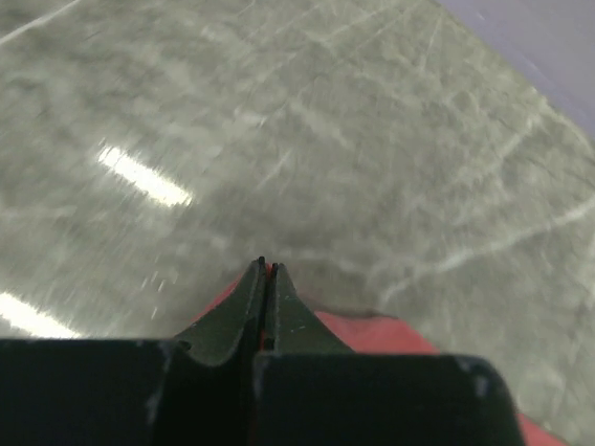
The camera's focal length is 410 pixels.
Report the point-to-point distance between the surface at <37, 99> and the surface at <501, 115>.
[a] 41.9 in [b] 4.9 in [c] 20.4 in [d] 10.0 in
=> [d]
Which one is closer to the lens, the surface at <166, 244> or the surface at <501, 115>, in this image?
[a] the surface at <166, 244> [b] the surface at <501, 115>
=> [a]
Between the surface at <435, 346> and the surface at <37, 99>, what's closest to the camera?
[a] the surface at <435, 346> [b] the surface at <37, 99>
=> [b]
